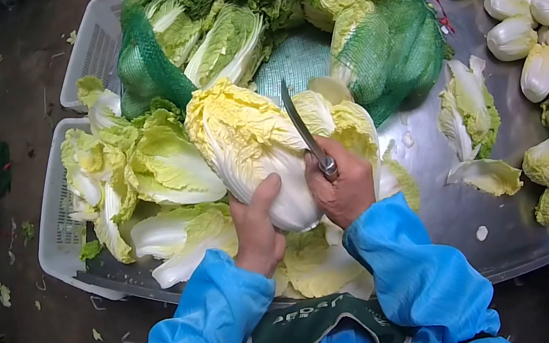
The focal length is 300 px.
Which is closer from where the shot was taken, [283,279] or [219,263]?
[219,263]

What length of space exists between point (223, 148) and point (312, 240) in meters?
0.304

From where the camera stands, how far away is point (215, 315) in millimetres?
320

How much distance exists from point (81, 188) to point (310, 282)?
524 millimetres

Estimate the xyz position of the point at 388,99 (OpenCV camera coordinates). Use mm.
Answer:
(221, -132, 532)

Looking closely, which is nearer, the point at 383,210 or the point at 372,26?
the point at 383,210

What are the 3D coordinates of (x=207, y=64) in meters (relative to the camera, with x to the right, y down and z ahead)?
(-0.134, -0.212, 0.556)

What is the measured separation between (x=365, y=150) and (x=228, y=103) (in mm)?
268

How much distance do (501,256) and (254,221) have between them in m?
0.594

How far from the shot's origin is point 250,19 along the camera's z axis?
561 mm

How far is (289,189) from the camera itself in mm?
336

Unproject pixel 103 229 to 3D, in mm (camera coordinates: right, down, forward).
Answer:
(-359, 137, 556)

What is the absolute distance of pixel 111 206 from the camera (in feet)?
1.839

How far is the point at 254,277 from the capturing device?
32.4 centimetres

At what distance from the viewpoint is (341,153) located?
316mm

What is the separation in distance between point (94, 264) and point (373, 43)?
77.6 centimetres

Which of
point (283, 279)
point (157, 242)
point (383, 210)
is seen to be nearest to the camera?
point (383, 210)

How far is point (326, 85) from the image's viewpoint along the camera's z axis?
1.808 feet

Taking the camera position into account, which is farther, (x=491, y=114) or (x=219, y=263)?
(x=491, y=114)

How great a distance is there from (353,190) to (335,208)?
0.027 meters

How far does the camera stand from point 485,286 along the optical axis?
0.264m

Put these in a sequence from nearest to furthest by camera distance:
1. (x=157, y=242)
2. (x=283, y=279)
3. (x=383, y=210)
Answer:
1. (x=383, y=210)
2. (x=283, y=279)
3. (x=157, y=242)

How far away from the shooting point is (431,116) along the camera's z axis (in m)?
0.591
